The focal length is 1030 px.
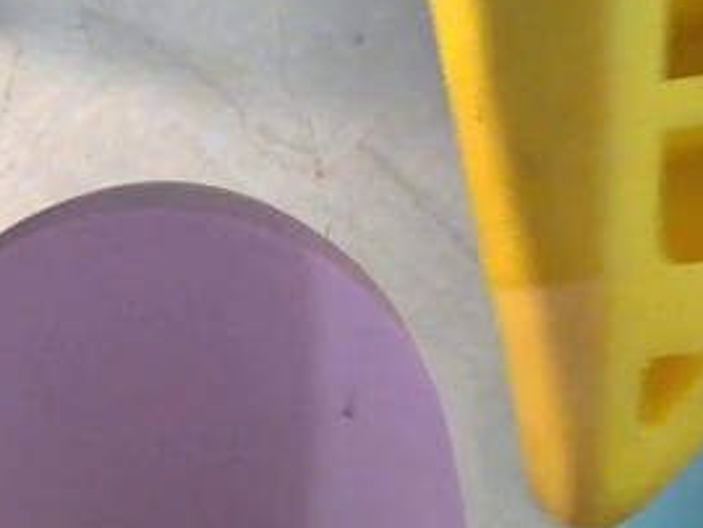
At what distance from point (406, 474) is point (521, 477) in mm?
278

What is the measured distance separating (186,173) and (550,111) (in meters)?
0.310

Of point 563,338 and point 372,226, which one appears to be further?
point 372,226

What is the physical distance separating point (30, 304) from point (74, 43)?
1.199 ft

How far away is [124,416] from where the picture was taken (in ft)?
0.209

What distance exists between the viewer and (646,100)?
71 mm

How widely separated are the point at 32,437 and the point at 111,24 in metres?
0.365

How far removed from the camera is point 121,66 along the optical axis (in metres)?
0.397

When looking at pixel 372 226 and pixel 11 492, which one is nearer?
pixel 11 492

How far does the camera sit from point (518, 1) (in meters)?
0.084

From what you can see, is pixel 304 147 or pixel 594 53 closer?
pixel 594 53

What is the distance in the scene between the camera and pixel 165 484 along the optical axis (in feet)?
0.211

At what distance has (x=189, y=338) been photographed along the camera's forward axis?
0.208 feet

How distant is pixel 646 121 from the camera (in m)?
0.071

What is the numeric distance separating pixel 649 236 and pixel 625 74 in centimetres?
1.1

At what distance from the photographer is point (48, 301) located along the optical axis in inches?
2.44

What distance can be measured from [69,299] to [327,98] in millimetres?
326

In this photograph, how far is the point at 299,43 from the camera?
1.277 ft

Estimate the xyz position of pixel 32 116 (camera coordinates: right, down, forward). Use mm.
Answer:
(-127, -59, 396)

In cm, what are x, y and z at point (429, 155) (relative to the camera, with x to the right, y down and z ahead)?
(2.6, -3.8, 37.0)

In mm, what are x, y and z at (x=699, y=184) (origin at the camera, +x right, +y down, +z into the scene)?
(25, -6, 81)
